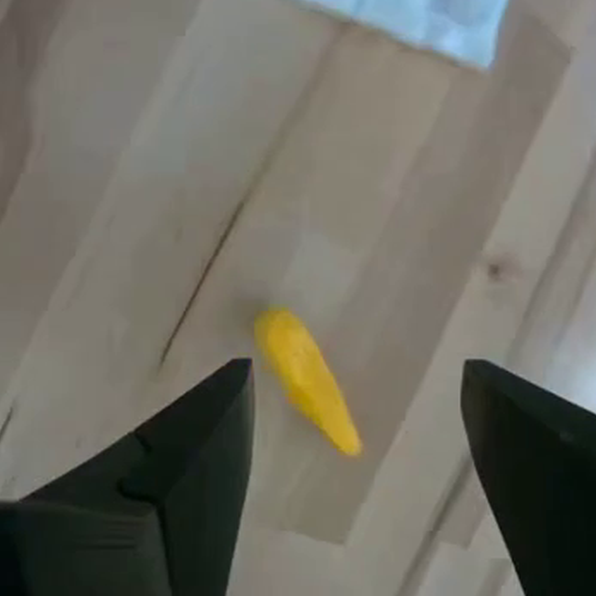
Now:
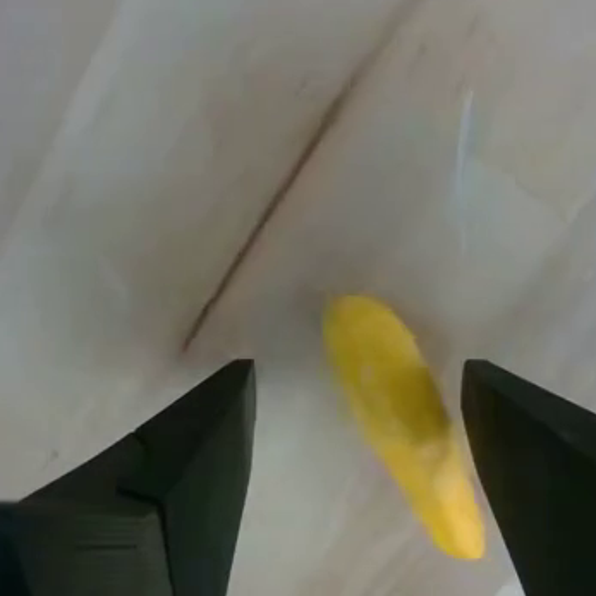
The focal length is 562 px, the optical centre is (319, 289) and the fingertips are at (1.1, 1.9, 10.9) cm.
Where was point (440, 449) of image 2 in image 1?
[329, 388]
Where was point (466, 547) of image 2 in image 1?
[353, 445]
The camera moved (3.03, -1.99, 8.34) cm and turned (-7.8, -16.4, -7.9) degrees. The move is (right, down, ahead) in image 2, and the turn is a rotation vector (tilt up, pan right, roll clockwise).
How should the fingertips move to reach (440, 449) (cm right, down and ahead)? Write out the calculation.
In image 1: (329, 388)
Lens distortion: small
Without the rotation = (329, 388) rotated by (7.8, 16.4, 7.9) degrees = (485, 325)
Disparity in y = 325 - 449 = -124 px
Pixels from centre = 325 - 289 = 36 px
Depth = (focal length × move down - pixels from centre × move ahead) / disparity = (562 × (-1.99) - 36 × 8.34) / (-124) = (-1118.38 - 300.24) / (-124) = -1418.62 / (-124) = 11.4 cm
Right of the camera = (x - centre x) × depth / focal length = (440 - 319) × 11.4 / 562 = 2.5 cm
Down from the camera = (y - centre y) × depth / focal length = (449 - 289) × 11.4 / 562 = 3.2 cm
From the fingertips = (right, down, depth) - fingertips = (2.5, 3.2, 11.4) - (1.1, 1.9, 10.9) = (1.4, 1.3, 0.5) cm
Would closing now pinch that exact spot? maybe
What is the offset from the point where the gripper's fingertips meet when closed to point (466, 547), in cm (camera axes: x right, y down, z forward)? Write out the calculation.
In image 1: (353, 445)
Lens distortion: small
Without the rotation = (353, 445) rotated by (7.8, 16.4, 7.9) degrees = (500, 386)
Disparity in y = 386 - 547 = -161 px
Pixels from centre = 386 - 289 = 97 px
Depth = (focal length × move down - pixels from centre × move ahead) / disparity = (562 × (-1.99) - 97 × 8.34) / (-161) = (-1118.38 - 808.98) / (-161) = -1927.36 / (-161) = 12.0 cm
Right of the camera = (x - centre x) × depth / focal length = (466 - 319) × 12.0 / 562 = 3.1 cm
Down from the camera = (y - centre y) × depth / focal length = (547 - 289) × 12.0 / 562 = 5.5 cm
From the fingertips = (right, down, depth) - fingertips = (3.1, 5.5, 12.0) - (1.1, 1.9, 10.9) = (2.0, 3.6, 1.1) cm
Would closing now pinch that exact spot? no
